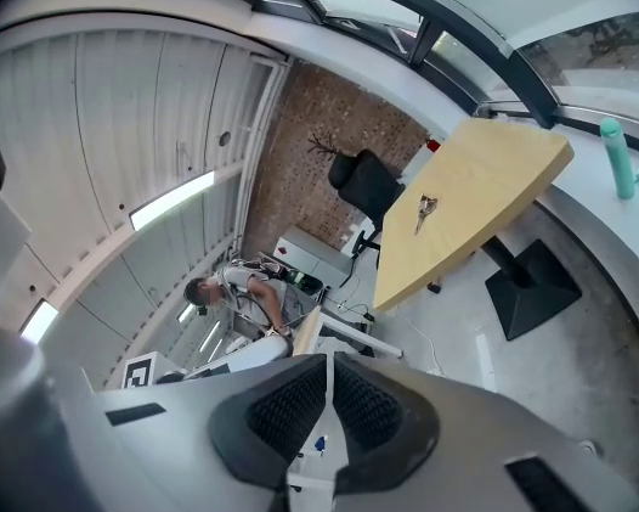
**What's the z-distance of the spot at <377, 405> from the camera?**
Seen from the camera, the spot at <377, 405> lies at a depth of 6.6 centimeters.

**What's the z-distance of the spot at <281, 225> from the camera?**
Seen from the camera, the spot at <281, 225> lies at a depth of 393.1 centimeters.

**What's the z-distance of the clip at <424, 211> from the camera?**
Seen from the camera, the clip at <424, 211> lies at a depth of 51.5 centimeters.

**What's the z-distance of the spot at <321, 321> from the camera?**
Seen from the camera, the spot at <321, 321> lies at a depth of 114.3 centimeters.

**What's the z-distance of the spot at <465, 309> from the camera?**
Seen from the camera, the spot at <465, 309> lies at a depth of 89.7 centimeters.

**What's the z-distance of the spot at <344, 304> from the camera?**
Seen from the camera, the spot at <344, 304> lies at a depth of 300.2 centimeters.

